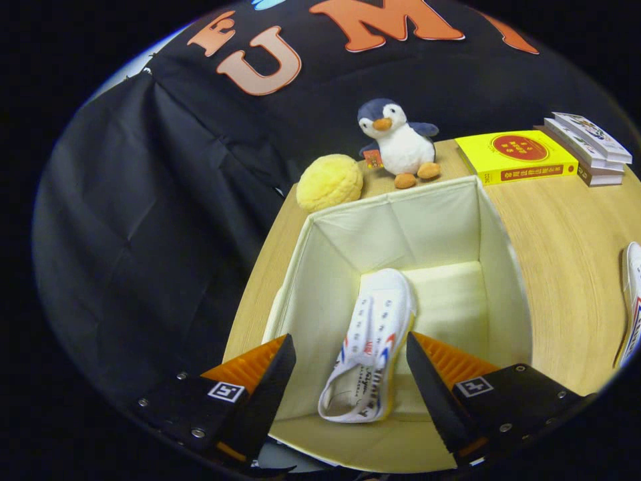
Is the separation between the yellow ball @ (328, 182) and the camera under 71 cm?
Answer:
Yes
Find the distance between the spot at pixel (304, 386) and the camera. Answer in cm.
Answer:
Around 17.9 cm
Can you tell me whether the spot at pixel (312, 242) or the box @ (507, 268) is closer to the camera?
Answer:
The box @ (507, 268)
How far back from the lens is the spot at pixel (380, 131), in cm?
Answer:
Around 36.8 cm
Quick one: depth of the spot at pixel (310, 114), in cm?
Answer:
Around 61.5 cm
